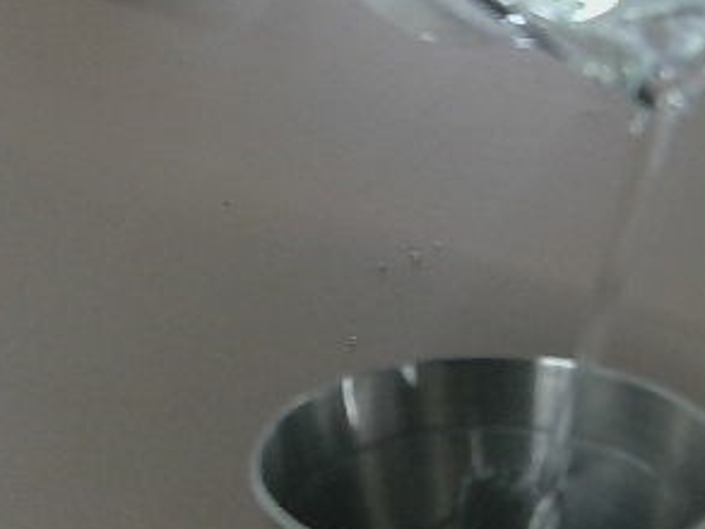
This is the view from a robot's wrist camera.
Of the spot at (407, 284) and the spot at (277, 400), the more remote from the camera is the spot at (407, 284).
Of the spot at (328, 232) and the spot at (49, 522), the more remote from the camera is the spot at (328, 232).
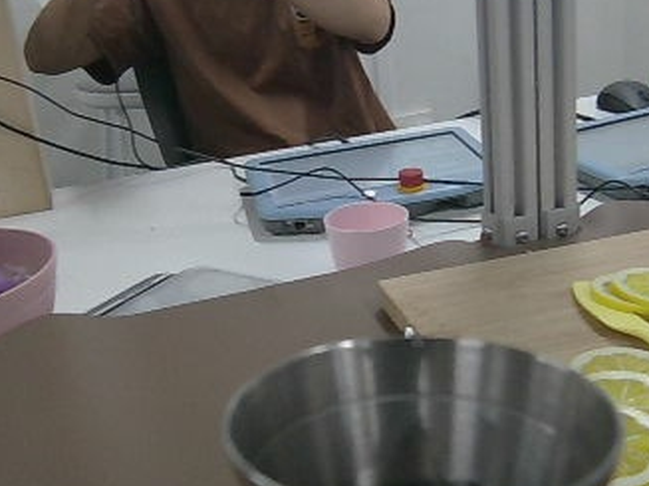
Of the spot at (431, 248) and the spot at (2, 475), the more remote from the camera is the spot at (431, 248).
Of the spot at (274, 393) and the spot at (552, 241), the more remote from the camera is the spot at (552, 241).
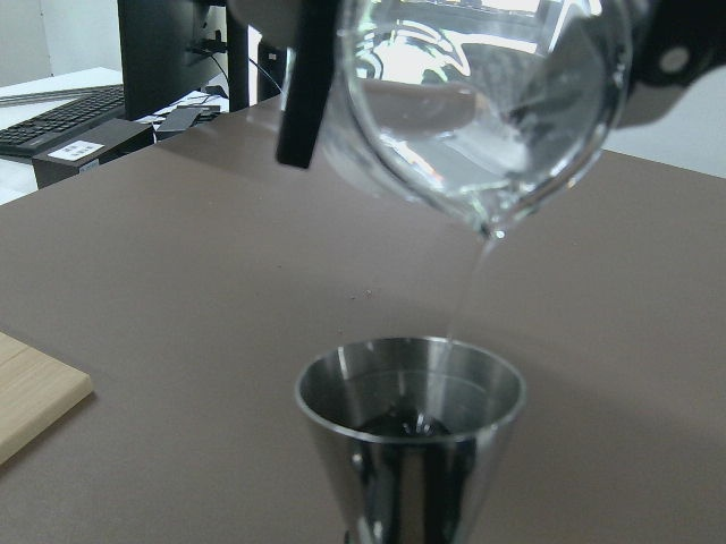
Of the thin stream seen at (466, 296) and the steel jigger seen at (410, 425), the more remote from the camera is the thin stream.
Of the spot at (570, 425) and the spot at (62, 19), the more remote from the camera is the spot at (62, 19).
